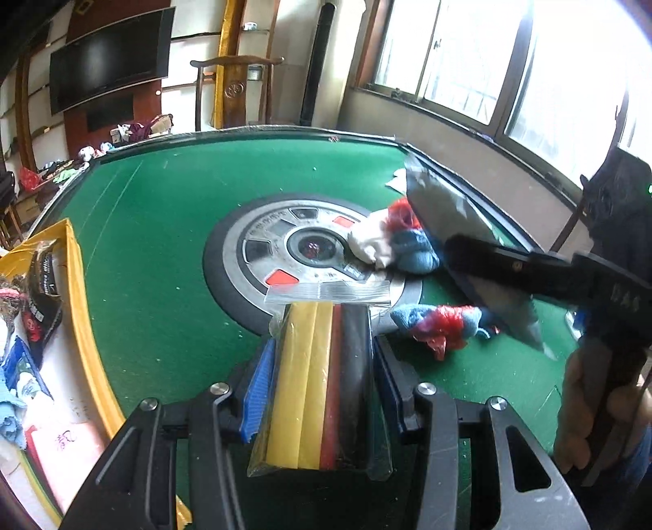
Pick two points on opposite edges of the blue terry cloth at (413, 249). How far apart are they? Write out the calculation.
True size ≈ 4.7 cm
Edges: (408, 229), (420, 274)
Size in pixels = √((420 - 408)² + (274 - 229)²) = 47 px
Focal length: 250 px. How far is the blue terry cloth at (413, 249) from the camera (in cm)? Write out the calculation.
Depth = focal length · true size / size in pixels = 250 · 4.7 / 47 = 25.0 cm
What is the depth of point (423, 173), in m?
0.114
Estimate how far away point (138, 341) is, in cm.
15.2
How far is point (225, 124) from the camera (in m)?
1.020
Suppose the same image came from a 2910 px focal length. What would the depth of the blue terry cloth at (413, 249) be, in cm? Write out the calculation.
Depth = focal length · true size / size in pixels = 2910 · 4.7 / 47 = 291.0 cm
